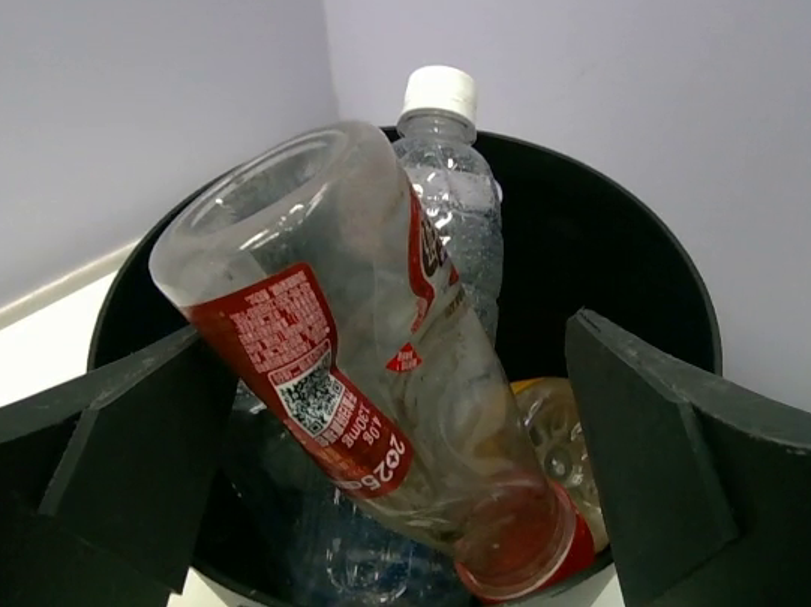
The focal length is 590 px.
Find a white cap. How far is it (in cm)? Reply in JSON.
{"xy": [433, 86], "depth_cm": 20.7}
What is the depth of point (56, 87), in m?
0.471
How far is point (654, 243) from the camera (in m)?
0.206
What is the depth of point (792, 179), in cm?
33.9
